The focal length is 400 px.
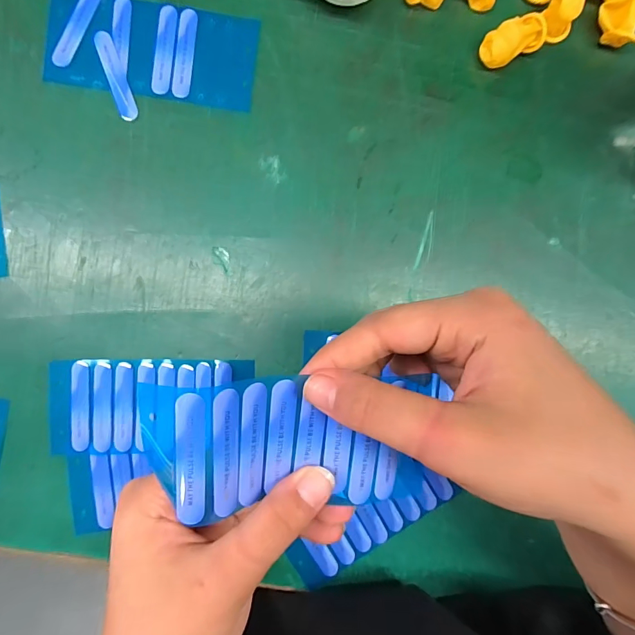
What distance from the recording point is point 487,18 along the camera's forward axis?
26.1 centimetres

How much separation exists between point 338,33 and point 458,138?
0.316ft

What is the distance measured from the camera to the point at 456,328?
13.7 cm

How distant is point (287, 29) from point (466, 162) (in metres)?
0.135

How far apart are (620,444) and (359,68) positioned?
0.236 metres

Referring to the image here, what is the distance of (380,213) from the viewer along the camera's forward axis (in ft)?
0.822

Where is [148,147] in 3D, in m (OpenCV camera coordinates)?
(-0.101, -0.101, 0.238)

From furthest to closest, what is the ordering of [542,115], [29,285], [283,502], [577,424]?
[542,115] > [29,285] > [283,502] > [577,424]

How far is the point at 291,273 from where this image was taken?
0.245 meters

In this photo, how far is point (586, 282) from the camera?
0.264 meters

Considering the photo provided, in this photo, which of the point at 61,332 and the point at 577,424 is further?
the point at 61,332

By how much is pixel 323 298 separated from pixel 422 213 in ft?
0.265

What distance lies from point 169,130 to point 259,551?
9.00 inches

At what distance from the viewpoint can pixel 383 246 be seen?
0.250 m

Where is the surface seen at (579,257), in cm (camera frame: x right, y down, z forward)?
(16.4, -3.7, 26.2)

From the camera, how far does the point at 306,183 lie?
0.245 m

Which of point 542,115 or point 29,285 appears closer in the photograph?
point 29,285

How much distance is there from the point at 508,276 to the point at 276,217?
0.487ft

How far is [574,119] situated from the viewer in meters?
0.266

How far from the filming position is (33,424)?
0.228m

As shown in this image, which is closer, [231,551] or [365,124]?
[231,551]

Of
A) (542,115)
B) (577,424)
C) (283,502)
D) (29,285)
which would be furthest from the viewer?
(542,115)

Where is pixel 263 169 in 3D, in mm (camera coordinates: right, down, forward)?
(-33, -89, 245)
